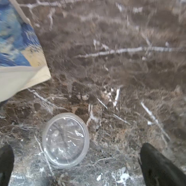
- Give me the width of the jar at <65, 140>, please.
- about 3.1 inches
